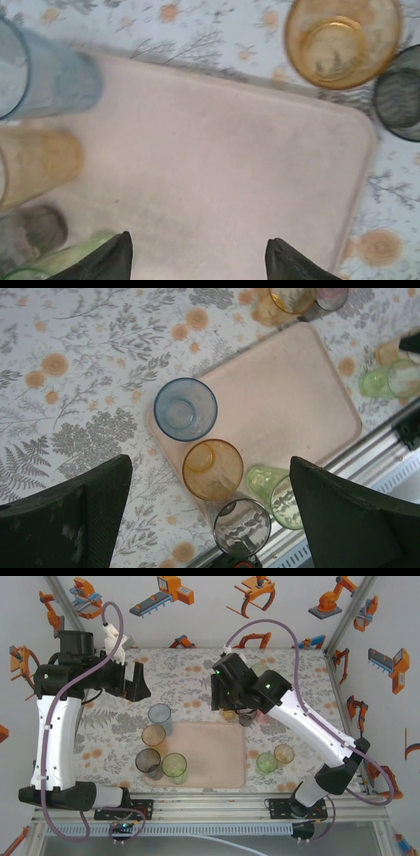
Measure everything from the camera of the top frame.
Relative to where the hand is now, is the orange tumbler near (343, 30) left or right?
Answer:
Right
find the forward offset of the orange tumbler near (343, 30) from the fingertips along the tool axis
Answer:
Around 27.2 cm
